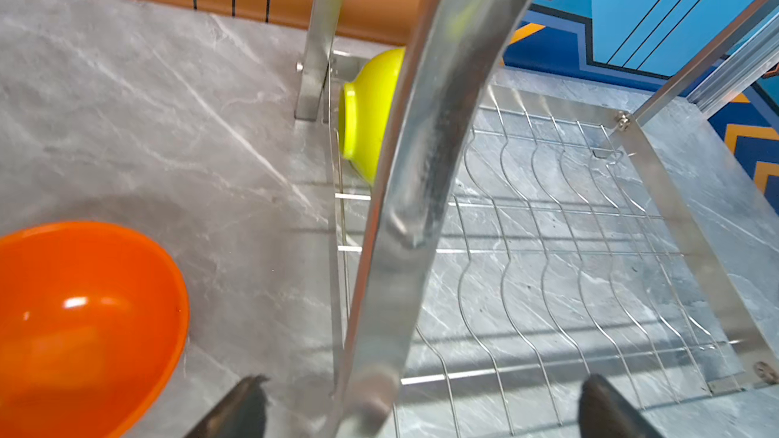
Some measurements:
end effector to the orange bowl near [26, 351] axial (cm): 8
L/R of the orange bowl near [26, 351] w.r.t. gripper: left
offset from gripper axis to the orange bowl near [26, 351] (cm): 20 to the left; 8 down
